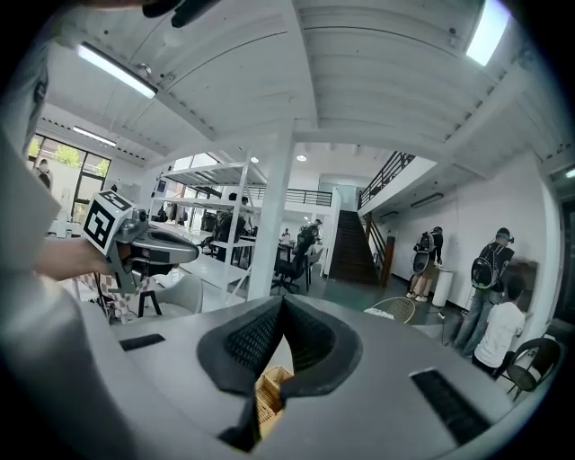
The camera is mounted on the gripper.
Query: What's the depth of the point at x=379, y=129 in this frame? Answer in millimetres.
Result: 1394 millimetres
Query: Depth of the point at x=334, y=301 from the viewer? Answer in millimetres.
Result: 1933 millimetres
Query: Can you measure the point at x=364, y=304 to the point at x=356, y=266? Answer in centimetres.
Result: 179.5 centimetres
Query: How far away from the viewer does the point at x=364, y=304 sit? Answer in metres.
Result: 1.885 metres
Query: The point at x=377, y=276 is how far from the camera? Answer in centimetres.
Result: 314.4 centimetres
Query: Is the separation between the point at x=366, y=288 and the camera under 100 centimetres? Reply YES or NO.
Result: NO
